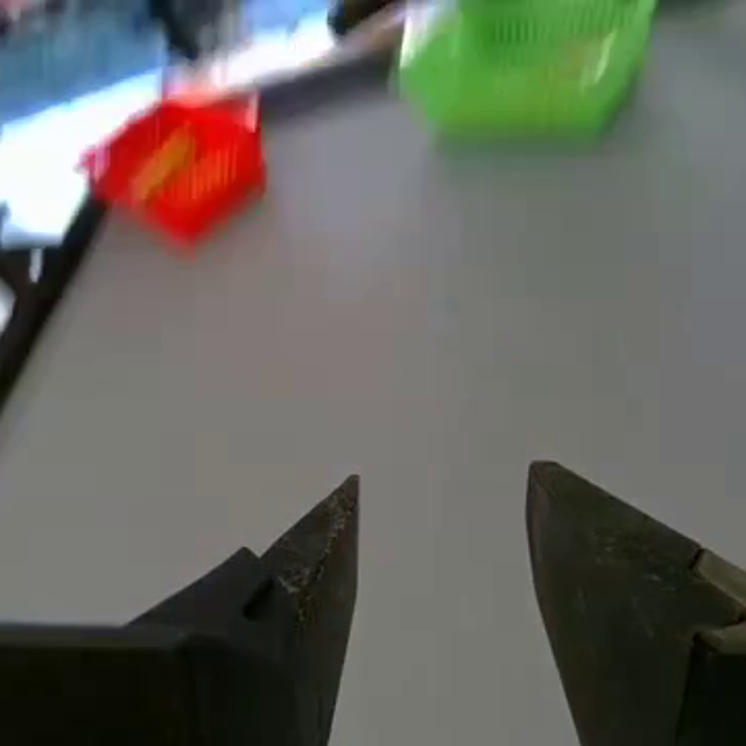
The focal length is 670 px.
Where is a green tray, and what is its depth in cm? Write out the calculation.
Position in the image: (500, 81)
Edge pixels: (400, 68), (639, 68)
Size in pixels = 639 − 400 = 239 px
Physical size ≈ 15.7 cm
Distance = focal length × physical size / size in pixels = 670 × 15.7 / 239 = 44.0 cm
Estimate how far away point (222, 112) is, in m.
0.530
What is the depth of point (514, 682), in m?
0.238
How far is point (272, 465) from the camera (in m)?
0.343
